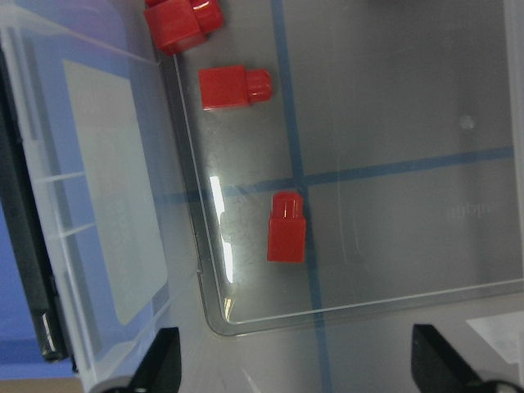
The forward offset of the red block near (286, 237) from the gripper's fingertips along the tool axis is 159 millimetres.
